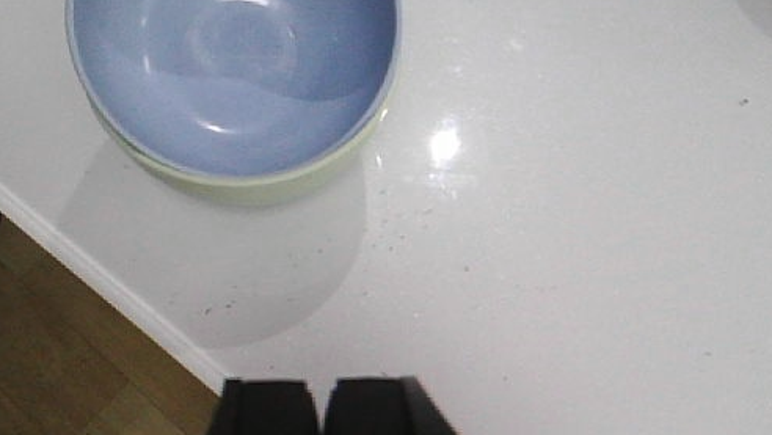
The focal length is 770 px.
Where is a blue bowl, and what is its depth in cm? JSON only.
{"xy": [234, 19], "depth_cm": 36.8}
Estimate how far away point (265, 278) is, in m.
0.345
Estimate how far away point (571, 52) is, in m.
0.398
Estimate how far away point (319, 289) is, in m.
0.342
